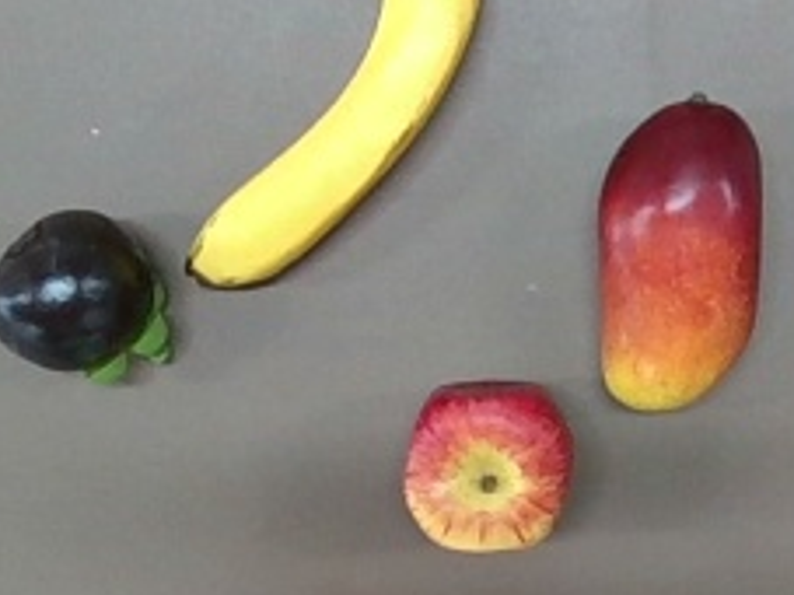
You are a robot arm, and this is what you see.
Operator: How far does the camera sit from the small red apple at <491, 446> in millimetres? A rough figure will do. Number only.
Robot: 505
Operator: At what distance from the camera does the banana appear in millimetres? A rough figure will do. Number only.
Robot: 522
Operator: How wide does the hand have to open to take the small red apple at <491, 446> in millimetres? A rough figure will do. Number only.
Robot: 61
